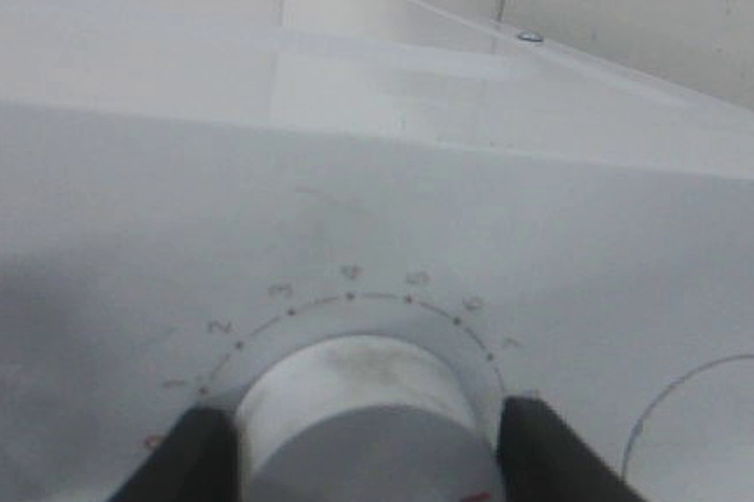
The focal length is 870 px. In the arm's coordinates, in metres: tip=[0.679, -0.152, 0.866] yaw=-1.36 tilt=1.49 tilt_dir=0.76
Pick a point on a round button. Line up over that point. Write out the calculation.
Round button: at (714, 442)
Where the gripper would land: (352, 470)
Error right in the picture ≈ 0.000 m
Error up in the picture ≈ 0.008 m
Picture right, in the arm's axes = (cos(yaw), sin(yaw)) = (cos(-1.36), sin(-1.36)) = (0.209, -0.978)
Picture up, in the arm's axes = (-sin(yaw), cos(yaw)) = (0.978, 0.209)
Move = error right × picture right + error up × picture up = 0.000 × (0.209, -0.978) + 0.008 × (0.978, 0.209) = (0.008, 0.002) m
Target = tip + move = (0.679, -0.152) + (0.008, 0.002) = (0.687, -0.150) m
Distance to move = √(0.008² + 0.002²) = 0.008 m
Lined up to begin with (within 0.02 m)? 0.008 < 0.02, so yes
